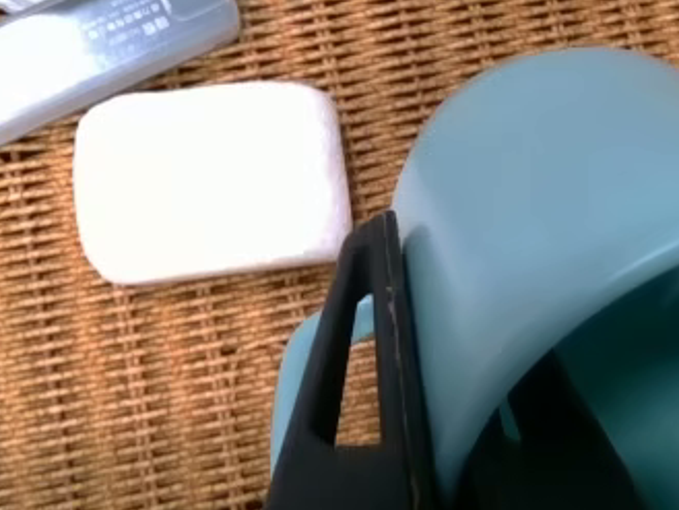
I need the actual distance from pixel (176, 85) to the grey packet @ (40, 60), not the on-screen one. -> 0.044 m
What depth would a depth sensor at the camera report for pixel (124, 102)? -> 0.207 m
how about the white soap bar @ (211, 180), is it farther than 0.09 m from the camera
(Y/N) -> Y
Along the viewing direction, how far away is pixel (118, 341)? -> 0.227 m
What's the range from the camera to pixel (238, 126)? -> 0.209 m
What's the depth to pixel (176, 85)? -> 0.236 m
